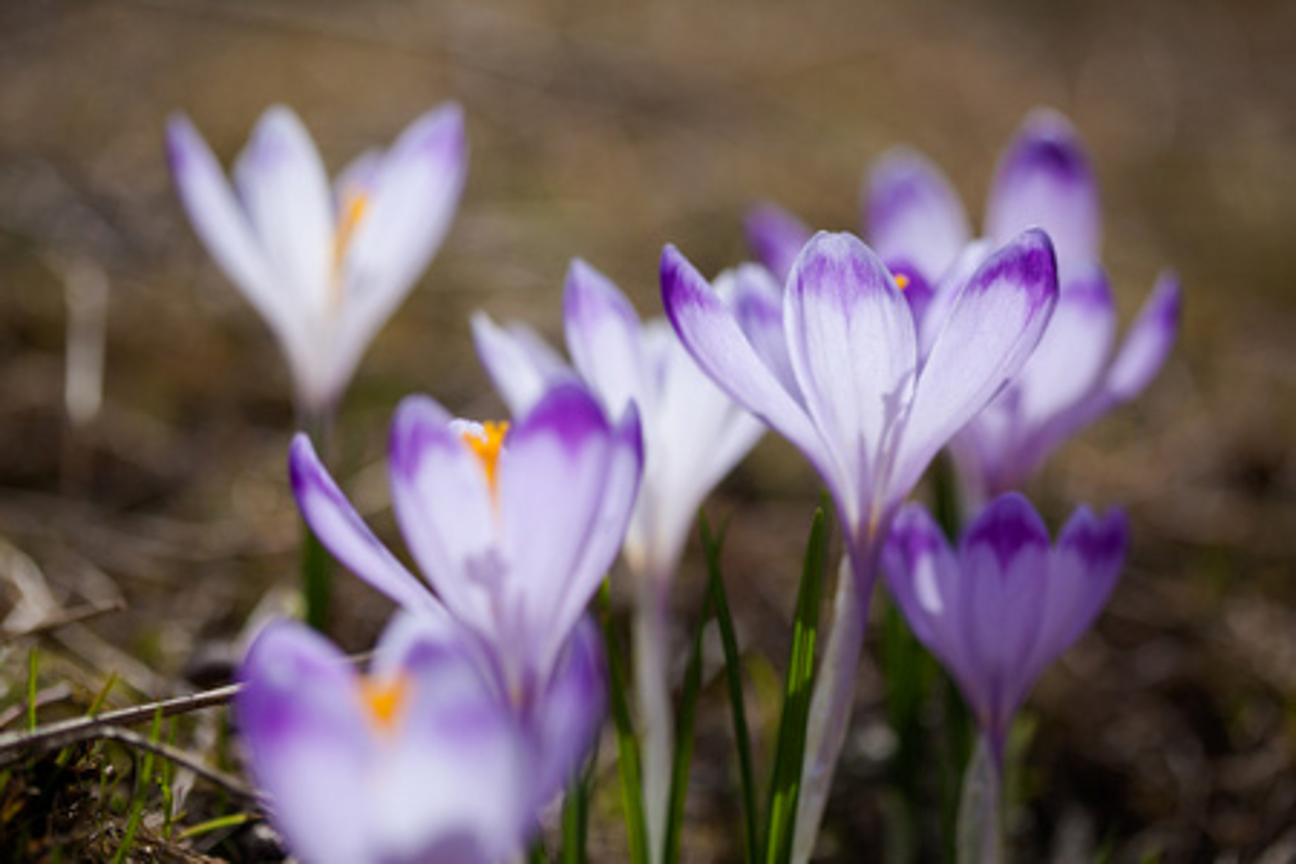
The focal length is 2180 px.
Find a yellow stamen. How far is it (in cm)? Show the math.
Location: (347, 231)
Edges: (335, 306), (358, 188)
Size in the image = sqrt((358 - 335)^2 + (306 - 188)^2) = 120 px
Actual size ≈ 2.0 cm
Depth = focal length * actual size / size in the image = 2180 * 2.0 / 120 = 36.3 cm
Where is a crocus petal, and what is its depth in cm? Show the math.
Location: (851, 355)
Edges: (836, 234), (859, 516)
Size in the image = sqrt((859 - 836)^2 + (516 - 234)^2) = 283 px
Actual size ≈ 3.6 cm
Depth = focal length * actual size / size in the image = 2180 * 3.6 / 283 = 27.7 cm
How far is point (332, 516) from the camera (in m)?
0.265
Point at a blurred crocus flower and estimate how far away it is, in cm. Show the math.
Location: (669, 456)
Edges: (606, 277), (663, 836)
Size in the image = sqrt((663 - 606)^2 + (836 - 277)^2) = 562 px
Actual size ≈ 8.2 cm
Depth = focal length * actual size / size in the image = 2180 * 8.2 / 562 = 31.8 cm
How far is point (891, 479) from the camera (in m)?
0.291
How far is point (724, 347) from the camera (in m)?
0.277
